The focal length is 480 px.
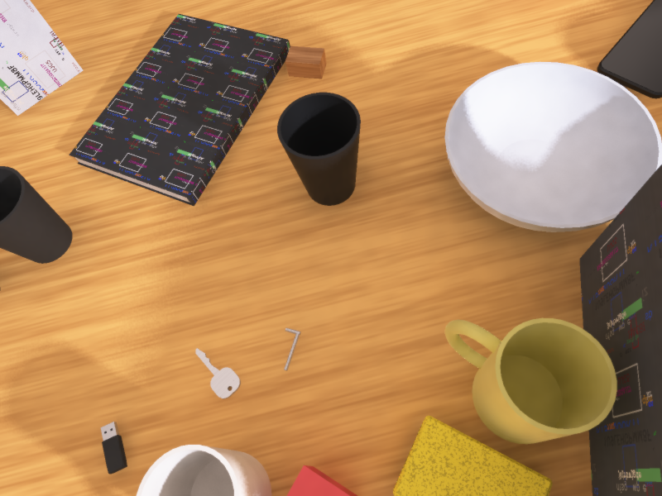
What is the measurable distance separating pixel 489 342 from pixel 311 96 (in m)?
0.251

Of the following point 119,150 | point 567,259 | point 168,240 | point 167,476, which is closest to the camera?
point 167,476

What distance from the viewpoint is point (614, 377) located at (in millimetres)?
288

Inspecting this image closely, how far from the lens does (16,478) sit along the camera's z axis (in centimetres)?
39.6

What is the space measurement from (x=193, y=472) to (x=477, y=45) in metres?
0.517

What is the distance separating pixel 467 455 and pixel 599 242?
196 millimetres

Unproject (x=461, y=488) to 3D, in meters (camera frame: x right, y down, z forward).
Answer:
(0.090, 0.166, 0.328)

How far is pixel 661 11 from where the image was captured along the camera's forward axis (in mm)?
522

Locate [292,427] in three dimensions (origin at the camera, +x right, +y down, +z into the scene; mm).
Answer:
(-31, 146, 388)

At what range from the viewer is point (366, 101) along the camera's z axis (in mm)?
526

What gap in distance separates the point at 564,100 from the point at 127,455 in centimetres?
51.2

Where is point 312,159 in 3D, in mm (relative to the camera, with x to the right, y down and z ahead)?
(-15, -72, 387)

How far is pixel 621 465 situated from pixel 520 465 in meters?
0.061

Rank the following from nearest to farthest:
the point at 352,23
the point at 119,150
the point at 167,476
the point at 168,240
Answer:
the point at 167,476, the point at 168,240, the point at 119,150, the point at 352,23

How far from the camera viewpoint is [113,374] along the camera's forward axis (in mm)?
425

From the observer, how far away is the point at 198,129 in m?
0.514

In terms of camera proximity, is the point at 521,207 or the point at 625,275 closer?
the point at 625,275

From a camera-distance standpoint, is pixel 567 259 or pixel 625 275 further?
pixel 567 259

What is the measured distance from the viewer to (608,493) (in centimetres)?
31.9

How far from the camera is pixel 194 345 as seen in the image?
0.428 metres

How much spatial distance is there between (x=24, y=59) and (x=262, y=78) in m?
0.274

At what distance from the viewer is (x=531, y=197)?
1.471 feet
